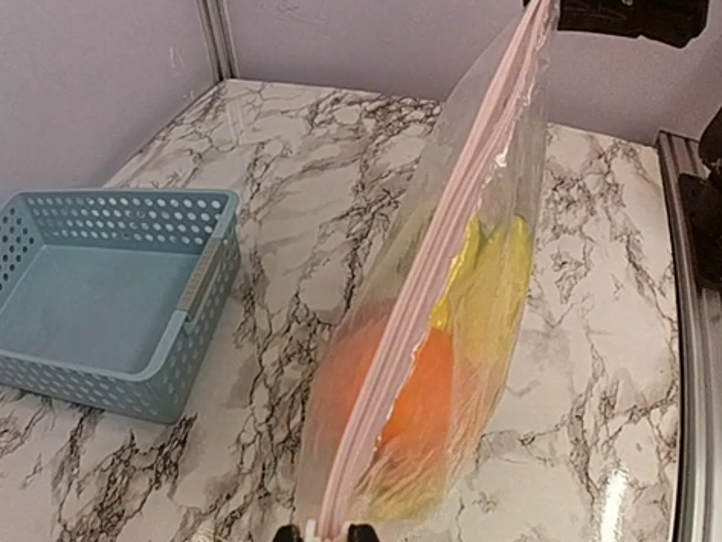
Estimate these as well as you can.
Q1. Can you measure the spot at x=275, y=139 to the spot at x=186, y=498? Report lengths in cm. Answer in a sentence.
A1. The distance separating the spot at x=275, y=139 and the spot at x=186, y=498 is roughly 48.1 centimeters.

Q2. What's the camera depth reading for the spot at x=275, y=139? Report lengths in cm. Answer in a sentence.
A2. Measured from the camera, the spot at x=275, y=139 is 67.5 centimeters away.

Q3. Measure how much further back the spot at x=489, y=35 is relative to the spot at x=186, y=498. Report lengths in cm. Answer in a sentence.
A3. The depth of the spot at x=489, y=35 exceeds that of the spot at x=186, y=498 by 32.1 centimeters.

Q4. Along the optical axis, what's the offset from the spot at x=147, y=306 to the spot at x=405, y=125? Report lengths in cm. Answer in a sentence.
A4. The difference in camera distance, the spot at x=405, y=125 minus the spot at x=147, y=306, is 20.8 centimeters.

